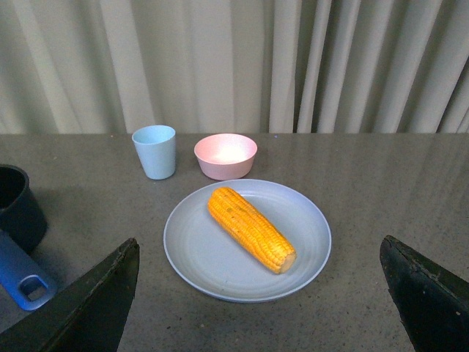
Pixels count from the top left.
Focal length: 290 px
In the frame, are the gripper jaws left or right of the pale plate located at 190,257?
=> right
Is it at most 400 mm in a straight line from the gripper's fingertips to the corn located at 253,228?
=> yes
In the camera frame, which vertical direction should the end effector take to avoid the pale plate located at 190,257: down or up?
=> up
